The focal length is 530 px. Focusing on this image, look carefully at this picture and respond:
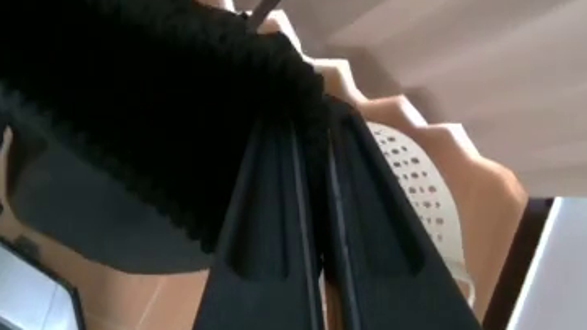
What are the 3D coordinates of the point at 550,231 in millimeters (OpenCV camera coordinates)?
(682, 175, 1455)

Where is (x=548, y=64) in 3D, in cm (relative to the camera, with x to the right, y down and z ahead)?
(46.5, -18.6, 97.8)

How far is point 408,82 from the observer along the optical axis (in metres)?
1.313

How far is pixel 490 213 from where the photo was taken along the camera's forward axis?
1.575 metres

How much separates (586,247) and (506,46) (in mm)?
627

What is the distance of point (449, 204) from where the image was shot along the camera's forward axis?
1134mm

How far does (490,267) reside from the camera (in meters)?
1.553

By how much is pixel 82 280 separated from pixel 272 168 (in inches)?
46.45

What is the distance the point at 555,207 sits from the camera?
1482mm

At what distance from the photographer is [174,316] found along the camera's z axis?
124.9 centimetres

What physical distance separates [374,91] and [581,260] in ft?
2.146

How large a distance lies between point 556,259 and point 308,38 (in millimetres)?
855

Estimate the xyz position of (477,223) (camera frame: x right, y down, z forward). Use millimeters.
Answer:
(521, 164, 1553)

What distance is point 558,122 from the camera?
114.9 cm

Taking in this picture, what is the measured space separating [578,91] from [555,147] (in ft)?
0.880

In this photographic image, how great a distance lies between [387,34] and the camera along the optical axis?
3.782 feet

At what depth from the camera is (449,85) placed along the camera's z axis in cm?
123.6

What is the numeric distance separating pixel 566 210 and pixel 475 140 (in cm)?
29.9
